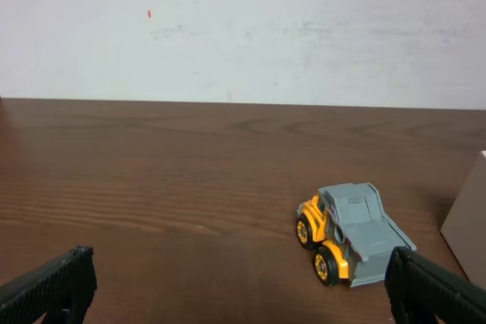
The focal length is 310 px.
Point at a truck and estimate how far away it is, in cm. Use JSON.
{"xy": [352, 234], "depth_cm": 24.3}
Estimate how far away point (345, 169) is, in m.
0.424
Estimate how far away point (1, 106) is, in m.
0.625
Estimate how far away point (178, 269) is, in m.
0.290
